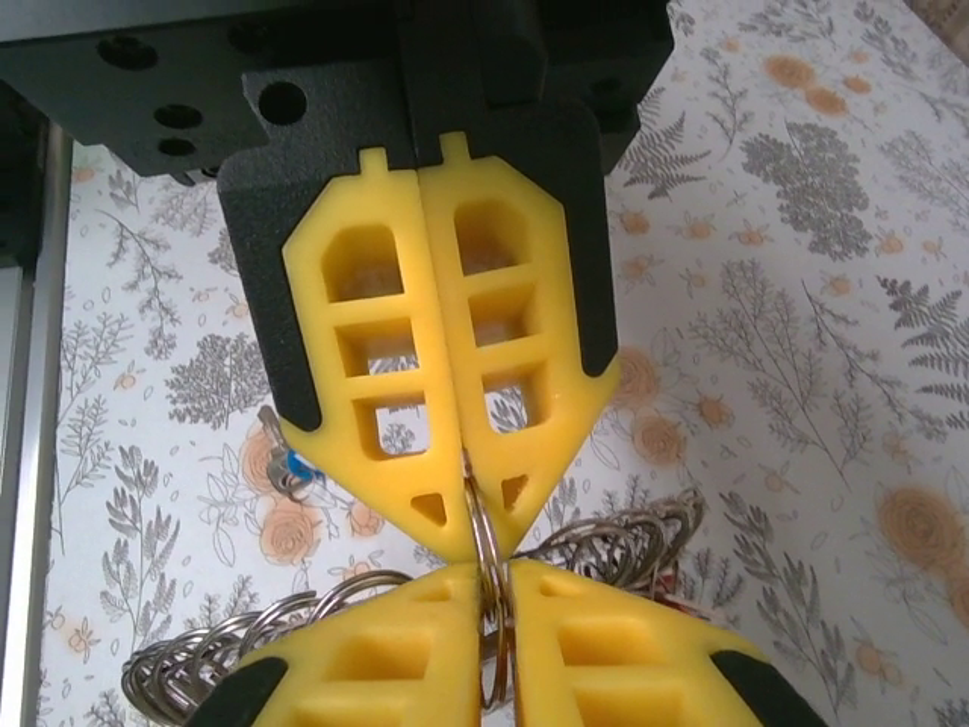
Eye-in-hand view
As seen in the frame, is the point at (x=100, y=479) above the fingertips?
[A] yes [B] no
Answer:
A
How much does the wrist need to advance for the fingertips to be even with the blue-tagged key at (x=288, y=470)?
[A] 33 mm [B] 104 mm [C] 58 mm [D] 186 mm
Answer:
D
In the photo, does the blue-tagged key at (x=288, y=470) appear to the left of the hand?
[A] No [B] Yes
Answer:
B
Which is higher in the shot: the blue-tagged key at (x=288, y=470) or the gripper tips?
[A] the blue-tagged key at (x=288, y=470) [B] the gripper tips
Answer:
A
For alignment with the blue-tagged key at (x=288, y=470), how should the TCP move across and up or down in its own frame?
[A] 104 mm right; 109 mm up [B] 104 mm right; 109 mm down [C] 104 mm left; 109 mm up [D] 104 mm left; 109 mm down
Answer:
D
